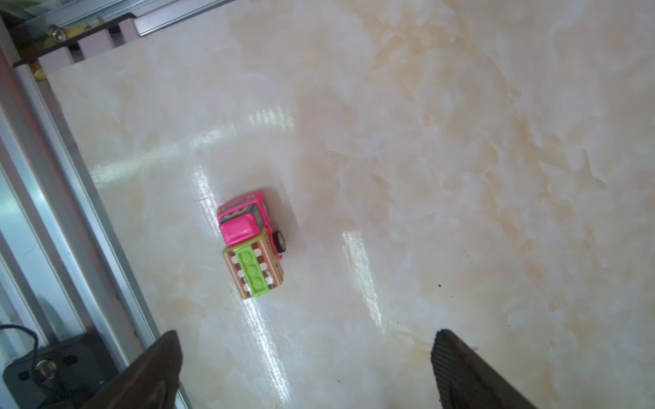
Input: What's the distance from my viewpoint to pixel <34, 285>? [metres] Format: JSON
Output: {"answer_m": 0.18}
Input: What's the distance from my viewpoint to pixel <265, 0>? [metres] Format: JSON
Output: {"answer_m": 0.15}
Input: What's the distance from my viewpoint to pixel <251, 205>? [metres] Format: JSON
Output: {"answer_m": 0.16}
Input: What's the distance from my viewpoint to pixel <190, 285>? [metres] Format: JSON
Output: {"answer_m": 0.19}
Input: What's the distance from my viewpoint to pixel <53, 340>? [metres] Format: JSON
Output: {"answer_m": 0.19}
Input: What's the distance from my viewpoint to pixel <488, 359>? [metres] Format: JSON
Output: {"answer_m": 0.22}
